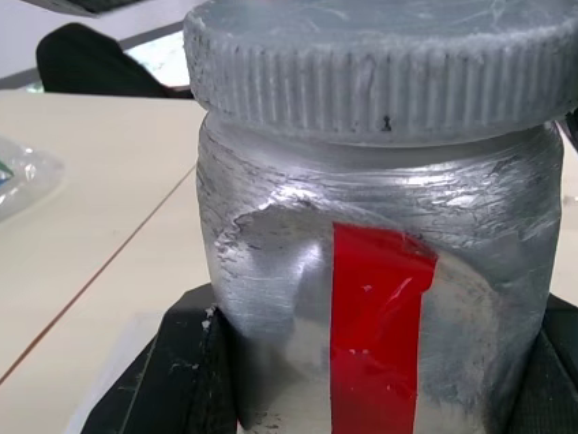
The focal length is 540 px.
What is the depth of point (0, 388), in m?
0.264
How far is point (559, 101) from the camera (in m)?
0.058
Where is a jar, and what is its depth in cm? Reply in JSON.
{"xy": [381, 161], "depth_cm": 5.8}
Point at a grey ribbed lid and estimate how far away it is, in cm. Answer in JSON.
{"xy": [356, 60], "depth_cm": 5.2}
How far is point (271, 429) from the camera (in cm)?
8.2
